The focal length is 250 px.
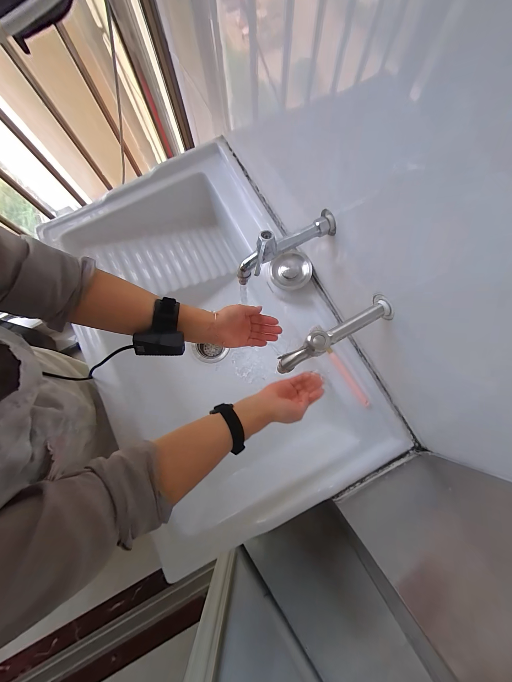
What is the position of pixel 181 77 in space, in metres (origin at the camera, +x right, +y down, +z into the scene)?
(-0.235, -0.829, 0.799)

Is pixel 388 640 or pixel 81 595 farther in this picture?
pixel 81 595

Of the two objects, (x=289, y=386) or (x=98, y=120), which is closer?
(x=289, y=386)

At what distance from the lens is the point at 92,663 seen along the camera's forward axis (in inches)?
44.81

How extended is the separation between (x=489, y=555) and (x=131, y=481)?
562 millimetres

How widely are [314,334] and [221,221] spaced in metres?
0.545

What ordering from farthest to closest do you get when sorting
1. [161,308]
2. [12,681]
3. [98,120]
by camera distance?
[12,681] → [98,120] → [161,308]

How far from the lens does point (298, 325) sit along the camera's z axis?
1.810 ft

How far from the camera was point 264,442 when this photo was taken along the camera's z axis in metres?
0.661

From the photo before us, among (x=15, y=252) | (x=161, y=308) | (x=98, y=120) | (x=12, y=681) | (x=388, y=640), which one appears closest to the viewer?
(x=15, y=252)

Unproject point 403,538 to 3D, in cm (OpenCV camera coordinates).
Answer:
(25.9, 34.9, 44.8)

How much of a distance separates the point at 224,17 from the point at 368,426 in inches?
41.09

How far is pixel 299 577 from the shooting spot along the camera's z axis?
2.129ft

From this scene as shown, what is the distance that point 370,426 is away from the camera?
50.3 centimetres

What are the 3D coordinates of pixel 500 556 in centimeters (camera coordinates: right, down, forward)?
(38.9, 34.4, 40.5)

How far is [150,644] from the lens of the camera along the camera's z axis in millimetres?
1130

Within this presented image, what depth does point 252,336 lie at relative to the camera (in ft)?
1.648

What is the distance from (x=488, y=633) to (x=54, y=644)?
1743mm

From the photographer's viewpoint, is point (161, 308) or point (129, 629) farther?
point (129, 629)

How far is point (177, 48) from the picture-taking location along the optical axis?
729 mm

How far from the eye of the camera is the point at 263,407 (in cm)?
41.4

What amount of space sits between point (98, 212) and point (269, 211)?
424 millimetres

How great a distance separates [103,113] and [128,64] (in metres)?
0.140
